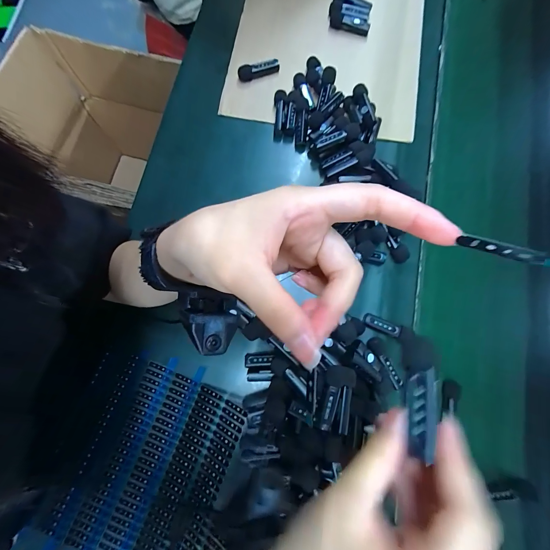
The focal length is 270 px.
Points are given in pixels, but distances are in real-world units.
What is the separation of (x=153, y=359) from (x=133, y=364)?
25mm

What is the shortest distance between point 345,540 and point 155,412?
0.28 metres

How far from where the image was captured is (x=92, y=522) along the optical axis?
0.30 m

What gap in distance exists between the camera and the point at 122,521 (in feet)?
0.99

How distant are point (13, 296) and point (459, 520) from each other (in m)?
0.43

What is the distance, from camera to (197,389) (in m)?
0.33

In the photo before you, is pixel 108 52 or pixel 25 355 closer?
pixel 25 355

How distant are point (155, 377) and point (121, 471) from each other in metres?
0.11

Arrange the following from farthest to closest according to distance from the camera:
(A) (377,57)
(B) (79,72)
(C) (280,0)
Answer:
(A) (377,57), (B) (79,72), (C) (280,0)

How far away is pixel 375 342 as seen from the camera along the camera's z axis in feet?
1.08

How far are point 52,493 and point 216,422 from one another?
7.86 inches

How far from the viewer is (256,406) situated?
0.31 metres

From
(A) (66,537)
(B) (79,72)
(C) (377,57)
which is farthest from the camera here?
(C) (377,57)

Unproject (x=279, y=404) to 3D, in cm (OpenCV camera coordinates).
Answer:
(0.5, 14.0, 29.1)

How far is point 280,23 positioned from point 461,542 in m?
0.80

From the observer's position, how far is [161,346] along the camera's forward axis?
342 millimetres

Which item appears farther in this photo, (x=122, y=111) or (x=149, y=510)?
(x=122, y=111)

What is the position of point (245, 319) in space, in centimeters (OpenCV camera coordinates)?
(-3.6, 5.5, 33.3)

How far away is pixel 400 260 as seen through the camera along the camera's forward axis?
36.7cm

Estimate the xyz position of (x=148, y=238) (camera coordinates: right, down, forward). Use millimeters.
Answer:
(-83, -24, 176)

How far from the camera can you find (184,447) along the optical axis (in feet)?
1.02

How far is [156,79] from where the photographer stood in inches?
22.81

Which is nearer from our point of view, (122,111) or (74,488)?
(74,488)
